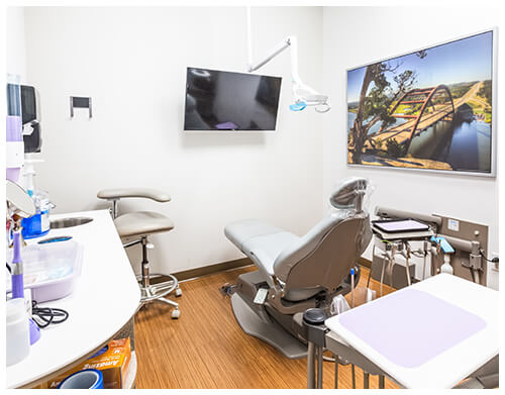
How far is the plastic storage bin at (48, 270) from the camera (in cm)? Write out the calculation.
Opposite edges: (52, 242), (52, 301)
True size ~ 19.7 cm
Size in pixels = 301 - 242 = 59 px
Focal length ~ 320 px
Distance = focal length * true size / size in pixels = 320 * 19.7 / 59 = 106.8 cm
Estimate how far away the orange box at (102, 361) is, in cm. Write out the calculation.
Opposite edges: (42, 386), (125, 386)
True size ~ 24.0 cm
Size in pixels = 125 - 42 = 83 px
Distance = focal length * true size / size in pixels = 320 * 24.0 / 83 = 92.5 cm
